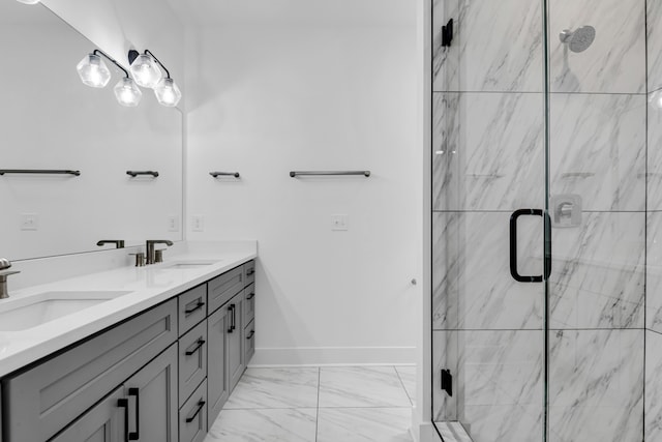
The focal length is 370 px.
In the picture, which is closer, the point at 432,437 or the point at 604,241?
the point at 604,241

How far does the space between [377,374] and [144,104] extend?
2.29m

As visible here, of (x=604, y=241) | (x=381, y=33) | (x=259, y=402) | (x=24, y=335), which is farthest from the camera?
(x=381, y=33)

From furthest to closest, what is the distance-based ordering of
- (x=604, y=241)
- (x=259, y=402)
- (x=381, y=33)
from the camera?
1. (x=381, y=33)
2. (x=259, y=402)
3. (x=604, y=241)

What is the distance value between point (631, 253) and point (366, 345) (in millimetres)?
2035

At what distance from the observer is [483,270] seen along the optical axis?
4.64 feet

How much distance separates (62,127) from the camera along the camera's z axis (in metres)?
1.59

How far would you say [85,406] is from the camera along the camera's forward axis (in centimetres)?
86

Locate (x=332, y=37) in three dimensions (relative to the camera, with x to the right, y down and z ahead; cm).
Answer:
(1, -133, 272)

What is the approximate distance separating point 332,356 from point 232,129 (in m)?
1.79

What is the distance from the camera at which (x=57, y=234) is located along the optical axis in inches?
61.5

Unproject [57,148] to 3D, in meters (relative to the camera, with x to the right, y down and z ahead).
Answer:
(-1.14, -0.30, 1.56)

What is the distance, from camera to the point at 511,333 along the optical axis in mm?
1222

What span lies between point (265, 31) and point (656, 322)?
2.74 meters

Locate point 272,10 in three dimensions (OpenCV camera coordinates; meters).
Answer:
(-0.40, -1.43, 2.55)

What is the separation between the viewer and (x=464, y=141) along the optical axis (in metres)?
1.54

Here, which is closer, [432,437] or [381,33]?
[432,437]

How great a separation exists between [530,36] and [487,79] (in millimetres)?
272

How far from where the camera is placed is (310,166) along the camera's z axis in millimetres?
2715

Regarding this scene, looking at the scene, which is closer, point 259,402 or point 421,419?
point 421,419

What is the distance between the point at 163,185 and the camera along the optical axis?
8.10 feet

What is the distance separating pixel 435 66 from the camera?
172 cm

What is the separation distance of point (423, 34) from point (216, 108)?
1.60 metres
